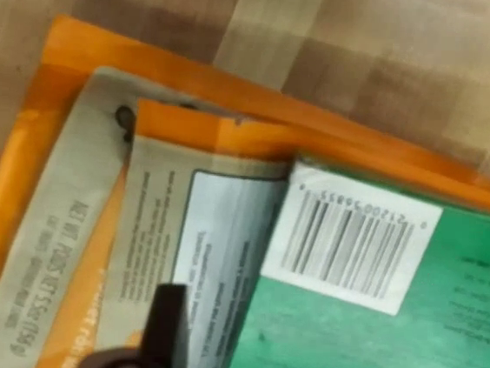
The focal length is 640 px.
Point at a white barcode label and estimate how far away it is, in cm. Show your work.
Position in the image: (353, 230)
Edges: (279, 218), (419, 262)
Span in pixels = sqrt((419 - 279)**2 + (262 - 218)**2) = 147 px
True span ~ 4.4 cm
Depth = focal length * true span / span in pixels = 640 * 4.4 / 147 = 19.2 cm
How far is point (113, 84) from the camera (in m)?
0.205
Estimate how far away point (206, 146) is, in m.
0.193
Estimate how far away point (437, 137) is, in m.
0.239
